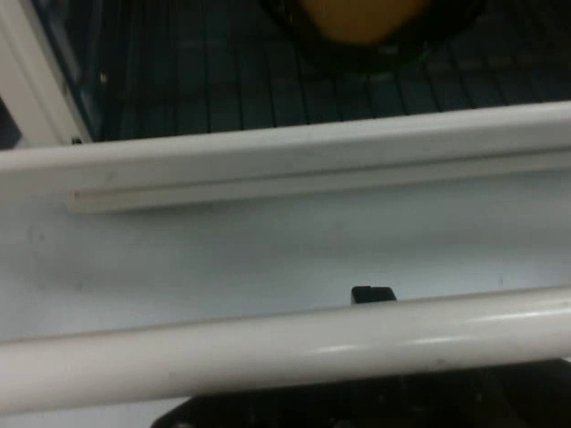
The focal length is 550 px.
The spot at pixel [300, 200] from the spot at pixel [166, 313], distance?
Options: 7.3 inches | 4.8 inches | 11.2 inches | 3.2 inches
4.8 inches
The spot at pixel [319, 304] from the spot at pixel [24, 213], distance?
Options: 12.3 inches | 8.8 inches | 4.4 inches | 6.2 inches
8.8 inches
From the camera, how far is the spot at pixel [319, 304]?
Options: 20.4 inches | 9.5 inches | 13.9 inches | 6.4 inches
13.9 inches
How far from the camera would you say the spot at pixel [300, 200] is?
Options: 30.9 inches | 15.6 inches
15.6 inches
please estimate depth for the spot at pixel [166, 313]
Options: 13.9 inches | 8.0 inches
13.9 inches
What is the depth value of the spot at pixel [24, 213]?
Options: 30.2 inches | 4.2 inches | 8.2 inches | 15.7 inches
15.7 inches
